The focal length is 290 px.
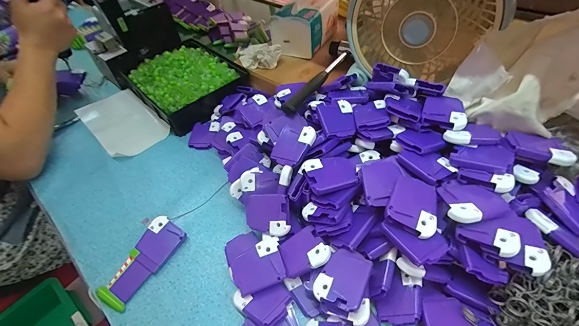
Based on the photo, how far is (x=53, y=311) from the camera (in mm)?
663

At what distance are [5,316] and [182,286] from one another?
51.5 centimetres

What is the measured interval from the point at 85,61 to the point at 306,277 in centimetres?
95.8

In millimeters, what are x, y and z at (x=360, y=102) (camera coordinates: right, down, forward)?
(109, -92, 441)

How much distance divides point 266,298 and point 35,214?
55.1cm

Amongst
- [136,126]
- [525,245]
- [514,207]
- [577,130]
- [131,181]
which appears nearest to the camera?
[525,245]

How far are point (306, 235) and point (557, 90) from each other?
343mm

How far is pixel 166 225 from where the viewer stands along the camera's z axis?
41.0 cm

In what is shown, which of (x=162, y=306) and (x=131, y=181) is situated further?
(x=131, y=181)

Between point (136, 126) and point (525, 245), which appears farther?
point (136, 126)

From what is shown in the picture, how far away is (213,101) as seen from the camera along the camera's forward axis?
571 mm

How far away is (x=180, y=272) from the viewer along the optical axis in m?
0.384

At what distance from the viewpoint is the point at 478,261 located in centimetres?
29.0

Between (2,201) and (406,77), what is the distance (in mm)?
766

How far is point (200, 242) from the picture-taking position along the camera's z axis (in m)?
0.411

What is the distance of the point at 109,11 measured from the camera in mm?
545

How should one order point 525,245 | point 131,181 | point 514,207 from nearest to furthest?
point 525,245
point 514,207
point 131,181

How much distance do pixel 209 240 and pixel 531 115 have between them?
437mm

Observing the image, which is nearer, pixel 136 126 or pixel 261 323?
pixel 261 323

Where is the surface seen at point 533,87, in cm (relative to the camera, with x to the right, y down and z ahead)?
(27.8, -8.7, 32.9)

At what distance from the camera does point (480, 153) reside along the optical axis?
0.349 m

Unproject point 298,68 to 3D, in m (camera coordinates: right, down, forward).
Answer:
(0.019, -0.198, 0.601)

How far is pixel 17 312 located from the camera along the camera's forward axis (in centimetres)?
60.4
